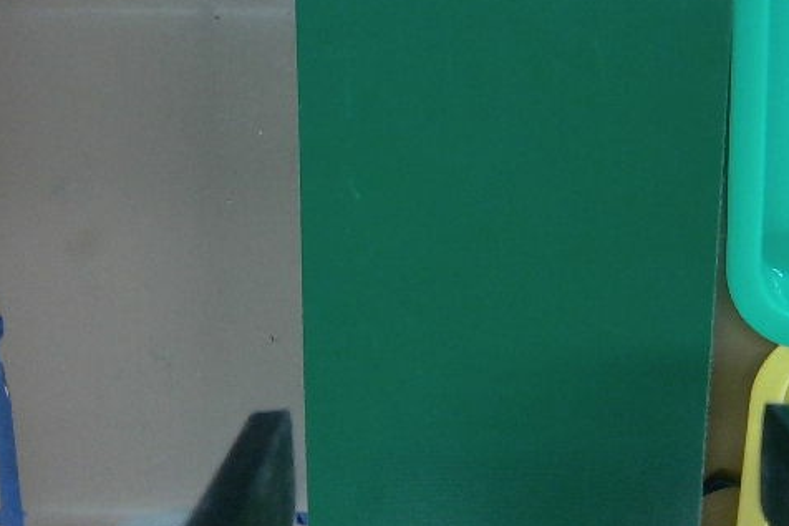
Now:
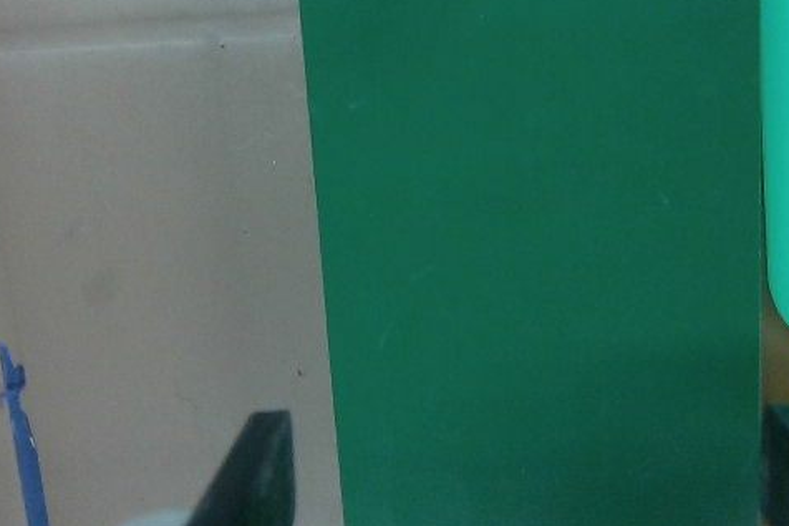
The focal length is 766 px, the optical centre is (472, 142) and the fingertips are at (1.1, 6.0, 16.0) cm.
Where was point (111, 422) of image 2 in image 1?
[86, 377]
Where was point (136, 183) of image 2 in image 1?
[124, 145]
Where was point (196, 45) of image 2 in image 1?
[191, 14]
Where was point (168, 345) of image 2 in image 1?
[146, 305]
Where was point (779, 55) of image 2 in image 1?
[750, 59]
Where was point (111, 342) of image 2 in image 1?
[90, 299]
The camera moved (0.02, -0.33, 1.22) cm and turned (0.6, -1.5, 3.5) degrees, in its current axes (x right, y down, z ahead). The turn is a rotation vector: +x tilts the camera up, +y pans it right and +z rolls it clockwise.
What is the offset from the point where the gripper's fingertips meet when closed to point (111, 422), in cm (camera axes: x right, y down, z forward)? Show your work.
Same point in image 1: (86, 377)
Lens distortion: small, but there's too little parallax to triangulate reliably
Estimated depth ~ 34.6 cm
Right of the camera = (x - centre x) * depth / focal length = (111 - 472) * 34.6 / 766 = -16.3 cm
Down from the camera = (y - centre y) * depth / focal length = (422 - 142) * 34.6 / 766 = 12.6 cm
Offset = (right, down, depth) - fingertips = (-16.3, 12.6, 34.6) - (1.1, 6.0, 16.0) = (-17.4, 6.6, 18.6) cm
Would closing now pinch that exact spot? no
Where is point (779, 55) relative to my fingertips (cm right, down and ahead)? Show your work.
Same point in image 1: (750, 59)
Lens distortion: small, but there's too little parallax to triangulate reliably
Estimated depth ~ 29.1 cm
Right of the camera = (x - centre x) * depth / focal length = (779 - 472) * 29.1 / 766 = 11.7 cm
Down from the camera = (y - centre y) * depth / focal length = (55 - 142) * 29.1 / 766 = -3.3 cm
Offset = (right, down, depth) - fingertips = (11.7, -3.3, 29.1) - (1.1, 6.0, 16.0) = (10.6, -9.3, 13.1) cm
Would closing now pinch that exact spot? no
